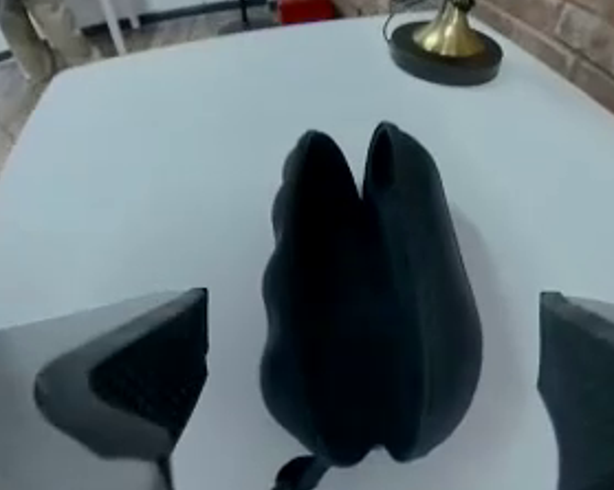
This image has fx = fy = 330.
[request] Please give distance of the point at 183,168 from the point at 597,31. Answer in meters.
[reply] 0.470 meters.
[request] which one closer to camera, the point at 183,168 or the point at 122,20?
[reply] The point at 183,168.
[request] Going by depth from the camera, is the point at 597,31 the nearer one relative to the point at 91,34? Reply YES or NO.
[reply] YES.
[request] how far is the point at 122,20 from the point at 166,170 in real life
Answer in meters.
[reply] 2.711 meters.
[request] How far into the scene is the point at 166,170, counting from the camera? Answer in meters.
[reply] 0.247 meters.
[request] Please determine how far apart the point at 571,9 and the point at 91,34 are. Answer in meters.
[reply] 2.970 meters.
[request] Which is nearer in depth, the point at 447,190 or the point at 571,9?
[reply] The point at 447,190.
